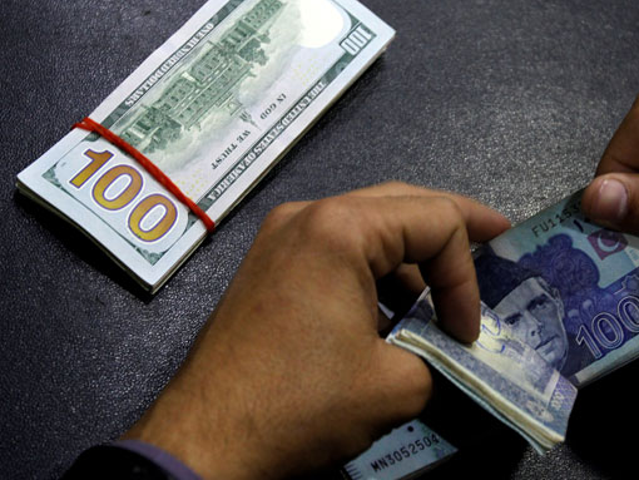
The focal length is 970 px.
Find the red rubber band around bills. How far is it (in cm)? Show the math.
Position in the image: (147, 167)
Opposite edges: (85, 117), (214, 224)
Span in pixels = sqrt((214 - 85)^2 + (224 - 117)^2) = 168 px
Actual span ≈ 6.6 cm
Distance from the camera = focal length * actual span / span in pixels = 970 * 6.6 / 168 = 38.1 cm
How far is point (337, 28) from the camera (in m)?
0.401
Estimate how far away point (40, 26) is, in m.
0.401
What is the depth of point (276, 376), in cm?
28.1
